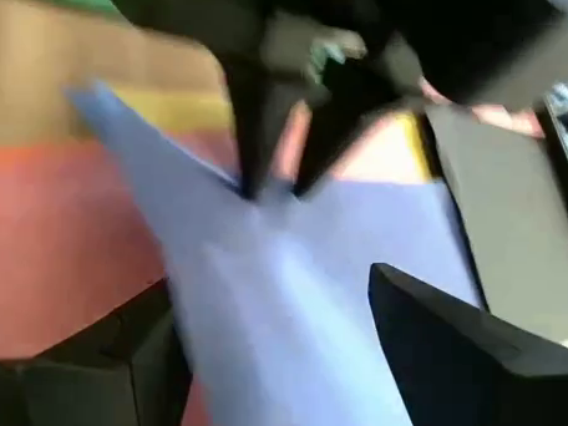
nearer the camera? point <67, 184> or point <396, 191>
Answer: point <67, 184>
What's the distance from my viewpoint to point <74, 18>? Report lengths in cm.
Answer: about 16.3 cm
What's the z-distance of point <404, 97> from the camera? Report lengths in cm.
Answer: about 17.5 cm
Is it point <516, 318> or point <35, 380> that's closer to the camera?
Answer: point <35, 380>
What's the depth to point <0, 44>? Report lengths in cm.
Answer: about 14.0 cm
I want to know how far point <67, 184> is from point <74, 18>. Report lengths in cm.
Answer: about 7.6 cm
